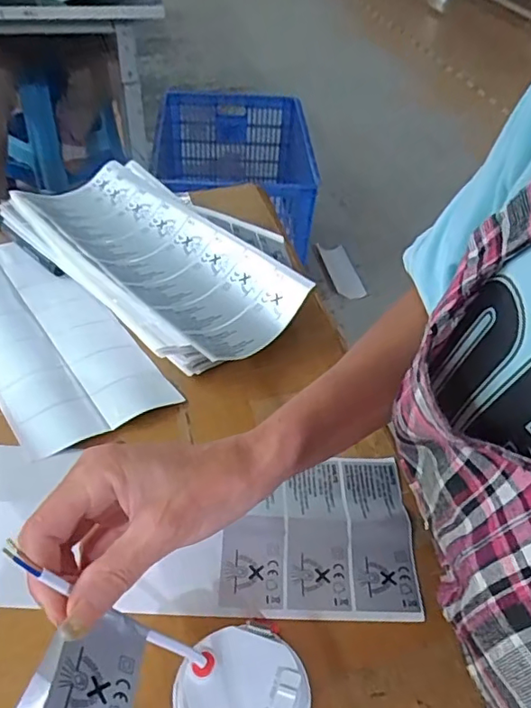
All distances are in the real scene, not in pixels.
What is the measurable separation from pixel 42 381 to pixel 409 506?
0.990ft

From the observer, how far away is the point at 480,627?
19.9 cm

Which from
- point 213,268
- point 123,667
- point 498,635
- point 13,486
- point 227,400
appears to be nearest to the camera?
point 498,635

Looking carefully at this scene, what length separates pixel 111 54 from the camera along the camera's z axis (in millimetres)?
1841

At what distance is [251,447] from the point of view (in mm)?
278

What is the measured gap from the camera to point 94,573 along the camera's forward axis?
223mm

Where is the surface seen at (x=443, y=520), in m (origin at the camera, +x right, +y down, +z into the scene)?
(0.084, 0.081, 0.248)

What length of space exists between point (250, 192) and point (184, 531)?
0.569 metres

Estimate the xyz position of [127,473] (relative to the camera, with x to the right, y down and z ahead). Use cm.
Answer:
(-6.5, 5.7, 24.6)

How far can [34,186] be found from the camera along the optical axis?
2.474 m

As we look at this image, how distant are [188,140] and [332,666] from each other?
2229 millimetres

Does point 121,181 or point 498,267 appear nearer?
point 498,267

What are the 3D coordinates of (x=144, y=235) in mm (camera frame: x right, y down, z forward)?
(-124, -113, 583)

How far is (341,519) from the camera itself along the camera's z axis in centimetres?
35.4

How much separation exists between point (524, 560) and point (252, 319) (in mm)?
334

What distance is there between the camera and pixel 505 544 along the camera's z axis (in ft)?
0.657

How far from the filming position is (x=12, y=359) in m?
0.454

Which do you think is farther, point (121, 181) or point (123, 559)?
point (121, 181)

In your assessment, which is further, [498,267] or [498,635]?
[498,267]

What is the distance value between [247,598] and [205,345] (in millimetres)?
210

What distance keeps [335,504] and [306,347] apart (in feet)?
0.566

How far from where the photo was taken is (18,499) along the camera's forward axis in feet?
1.124

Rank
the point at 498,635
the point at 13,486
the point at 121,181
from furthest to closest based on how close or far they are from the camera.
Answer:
1. the point at 121,181
2. the point at 13,486
3. the point at 498,635
